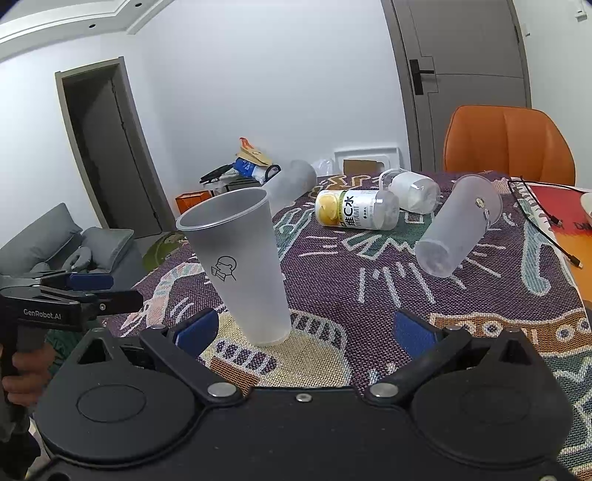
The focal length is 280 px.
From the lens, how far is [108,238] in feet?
4.799

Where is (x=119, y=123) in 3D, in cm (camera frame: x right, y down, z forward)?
(-191.6, -127.1, 219.8)

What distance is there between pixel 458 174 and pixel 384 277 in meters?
0.402

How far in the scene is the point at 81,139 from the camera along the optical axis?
2283 millimetres

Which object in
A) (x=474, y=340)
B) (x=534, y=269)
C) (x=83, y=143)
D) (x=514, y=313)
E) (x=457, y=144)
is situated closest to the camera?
(x=474, y=340)

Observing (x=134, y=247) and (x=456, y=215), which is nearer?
(x=456, y=215)

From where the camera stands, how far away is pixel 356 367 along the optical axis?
0.225 m

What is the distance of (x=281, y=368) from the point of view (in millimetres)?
244

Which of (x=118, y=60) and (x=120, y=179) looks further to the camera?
(x=120, y=179)

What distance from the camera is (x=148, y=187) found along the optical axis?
100.45 inches

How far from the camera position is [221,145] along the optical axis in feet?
7.203

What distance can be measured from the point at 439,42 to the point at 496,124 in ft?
3.256

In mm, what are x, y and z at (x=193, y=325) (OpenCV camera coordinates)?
(-46, 33, 105)

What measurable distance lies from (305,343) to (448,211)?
0.237 meters

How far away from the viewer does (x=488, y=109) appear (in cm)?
66.5

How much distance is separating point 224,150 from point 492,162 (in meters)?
2.066

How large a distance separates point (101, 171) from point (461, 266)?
347.1cm

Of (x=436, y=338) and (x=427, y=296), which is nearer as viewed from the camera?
(x=436, y=338)

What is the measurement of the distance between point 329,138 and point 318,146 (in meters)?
0.105

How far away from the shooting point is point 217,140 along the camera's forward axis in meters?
2.181

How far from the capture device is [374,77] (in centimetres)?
147.8

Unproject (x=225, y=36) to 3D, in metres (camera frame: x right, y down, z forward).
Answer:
(-0.603, -1.618, 1.631)

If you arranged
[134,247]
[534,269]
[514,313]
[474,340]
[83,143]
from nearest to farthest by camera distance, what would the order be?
[474,340]
[514,313]
[534,269]
[134,247]
[83,143]
